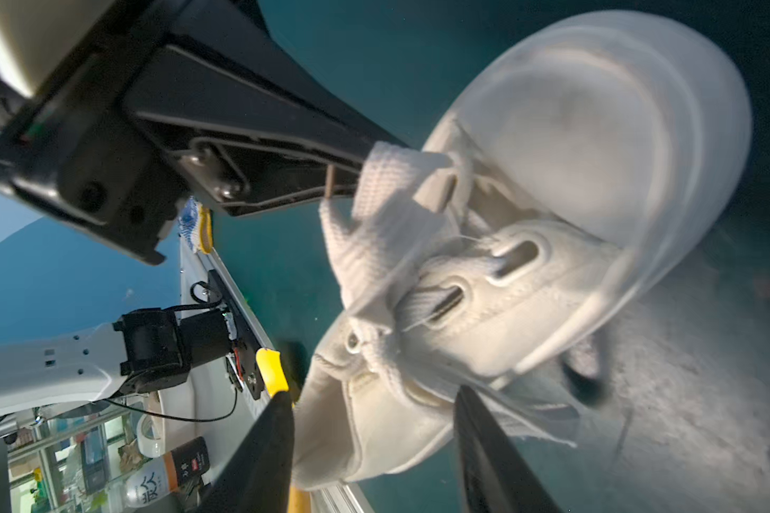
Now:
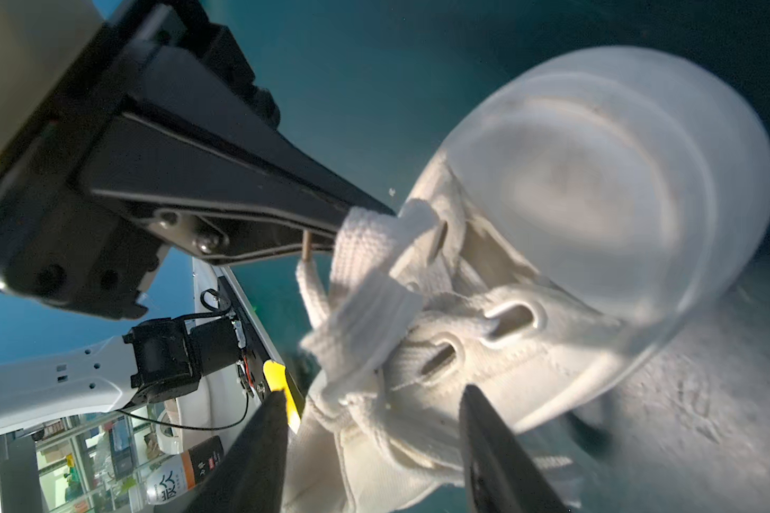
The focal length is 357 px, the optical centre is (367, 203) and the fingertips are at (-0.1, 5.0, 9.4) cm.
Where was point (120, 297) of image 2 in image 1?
[144, 238]
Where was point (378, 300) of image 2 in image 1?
[401, 222]
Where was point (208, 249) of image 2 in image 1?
[230, 194]
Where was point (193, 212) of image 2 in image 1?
[226, 142]
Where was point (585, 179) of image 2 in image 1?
[586, 117]
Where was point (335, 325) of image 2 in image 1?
[359, 242]
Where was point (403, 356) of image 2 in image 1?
[413, 301]
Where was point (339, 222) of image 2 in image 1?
[365, 154]
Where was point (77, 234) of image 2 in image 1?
[116, 157]
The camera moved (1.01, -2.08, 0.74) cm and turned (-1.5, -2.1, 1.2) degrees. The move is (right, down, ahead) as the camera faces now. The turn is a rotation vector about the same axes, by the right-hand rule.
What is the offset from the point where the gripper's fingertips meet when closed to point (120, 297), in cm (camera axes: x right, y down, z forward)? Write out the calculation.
In image 1: (144, 238)
Lens distortion: small
Corrected for the turn = (144, 238) rotated by (1.5, 2.1, -1.2) degrees = (163, 232)
Shift in y = 232 − 297 = -65 px
Pixels from centre = 232 − 203 = 29 px
Depth = (focal length × move down − pixels from centre × move ahead) ÷ shift = (357 × (-2.08) − 29 × 0.74) ÷ (-65) = (-742.56 − 21.46) ÷ (-65) = -764.02 ÷ (-65) = 11.8 cm
Right of the camera = (x − centre x) × depth ÷ focal length = (120 − 367) × 11.8 ÷ 357 = -8.2 cm
Down from the camera = (y − centre y) × depth ÷ focal length = (297 − 203) × 11.8 ÷ 357 = 3.1 cm
Offset = (right, down, depth) − fingertips = (-8.2, 3.1, 11.8) − (-0.1, 5.0, 9.4) = (-8.1, -1.9, 2.4) cm
Between the fingers? no
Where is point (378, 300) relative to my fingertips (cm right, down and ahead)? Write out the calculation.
In image 1: (401, 222)
Lens distortion: small
Corrected for the turn = (401, 222) rotated by (1.5, 2.1, -1.2) degrees = (415, 212)
Shift in y = 212 − 300 = -88 px
Pixels from centre = 212 − 203 = 9 px
Depth = (focal length × move down − pixels from centre × move ahead) ÷ shift = (357 × (-2.08) − 9 × 0.74) ÷ (-88) = (-742.56 − 6.66) ÷ (-88) = -749.22 ÷ (-88) = 8.5 cm
Right of the camera = (x − centre x) × depth ÷ focal length = (378 − 367) × 8.5 ÷ 357 = 0.3 cm
Down from the camera = (y − centre y) × depth ÷ focal length = (300 − 203) × 8.5 ÷ 357 = 2.3 cm
Offset = (right, down, depth) − fingertips = (0.3, 2.3, 8.5) − (-0.1, 5.0, 9.4) = (0.4, -2.7, -0.9) cm
Between the fingers? no
